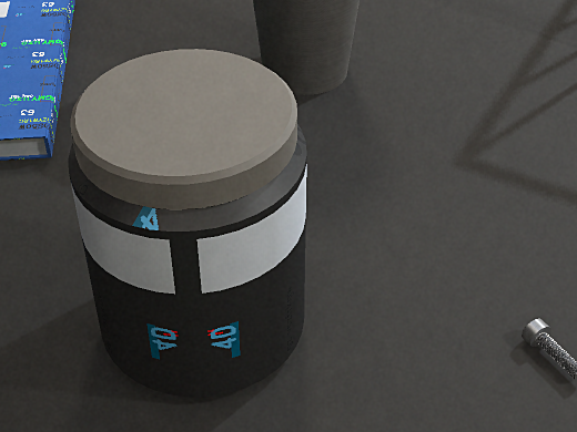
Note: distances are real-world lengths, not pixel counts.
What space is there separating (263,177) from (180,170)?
30 mm

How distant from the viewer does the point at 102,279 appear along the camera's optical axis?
364 mm

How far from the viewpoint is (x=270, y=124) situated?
1.113ft

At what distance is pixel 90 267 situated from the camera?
0.372 metres

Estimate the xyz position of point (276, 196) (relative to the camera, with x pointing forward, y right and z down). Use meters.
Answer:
(0.339, -0.004, -0.007)

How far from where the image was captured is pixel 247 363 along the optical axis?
1.258 feet

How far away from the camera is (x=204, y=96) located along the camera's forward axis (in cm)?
35.2

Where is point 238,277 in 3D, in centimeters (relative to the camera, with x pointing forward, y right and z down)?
(34.9, -1.8, 2.2)

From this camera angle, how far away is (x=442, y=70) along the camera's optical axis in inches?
22.69

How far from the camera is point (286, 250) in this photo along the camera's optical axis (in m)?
0.361

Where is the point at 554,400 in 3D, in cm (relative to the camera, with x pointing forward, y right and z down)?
(39.6, 10.9, 7.6)

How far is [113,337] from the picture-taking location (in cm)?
38.6

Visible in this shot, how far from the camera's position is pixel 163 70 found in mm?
365
